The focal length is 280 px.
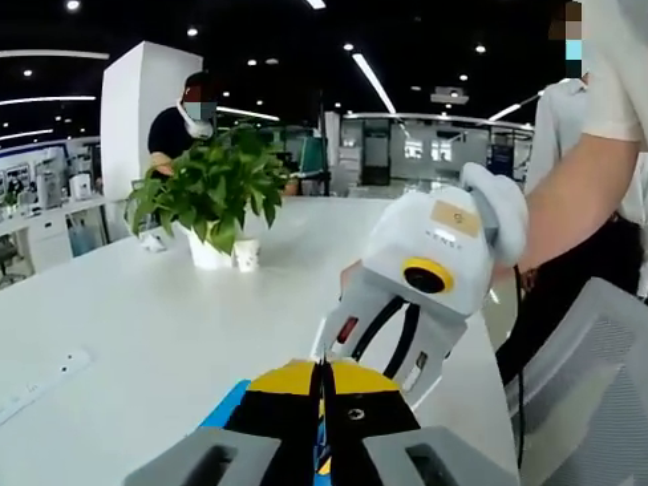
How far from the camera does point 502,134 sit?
171.03 inches

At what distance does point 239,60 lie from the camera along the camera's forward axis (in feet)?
11.052

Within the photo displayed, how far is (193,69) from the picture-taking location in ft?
9.045

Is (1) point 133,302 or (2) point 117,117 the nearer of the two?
(1) point 133,302

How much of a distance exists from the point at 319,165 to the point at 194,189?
134.3 cm

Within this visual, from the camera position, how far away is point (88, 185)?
239.6 centimetres

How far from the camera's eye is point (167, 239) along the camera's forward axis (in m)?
0.910

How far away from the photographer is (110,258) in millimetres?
713

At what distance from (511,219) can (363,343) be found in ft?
0.379

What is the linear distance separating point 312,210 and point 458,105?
15.213 ft

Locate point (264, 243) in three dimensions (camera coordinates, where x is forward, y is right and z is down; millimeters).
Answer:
(849, -181, 2)

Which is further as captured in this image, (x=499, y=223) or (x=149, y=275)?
(x=149, y=275)

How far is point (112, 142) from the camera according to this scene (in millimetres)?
2381

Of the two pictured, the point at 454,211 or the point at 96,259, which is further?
the point at 96,259

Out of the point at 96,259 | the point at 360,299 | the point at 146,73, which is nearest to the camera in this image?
the point at 360,299

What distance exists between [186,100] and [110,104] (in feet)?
7.165

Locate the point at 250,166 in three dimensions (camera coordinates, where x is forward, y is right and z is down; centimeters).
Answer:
(57.5, -15.8, -16.4)

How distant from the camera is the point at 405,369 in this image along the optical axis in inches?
6.07

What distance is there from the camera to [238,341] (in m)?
0.390

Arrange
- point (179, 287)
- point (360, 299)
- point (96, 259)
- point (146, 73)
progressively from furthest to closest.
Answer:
point (146, 73), point (96, 259), point (179, 287), point (360, 299)

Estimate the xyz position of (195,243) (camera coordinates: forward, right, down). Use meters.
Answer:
(0.633, -0.311, 0.003)

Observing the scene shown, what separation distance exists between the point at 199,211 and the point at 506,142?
5700 millimetres

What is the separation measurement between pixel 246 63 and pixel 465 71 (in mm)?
3426
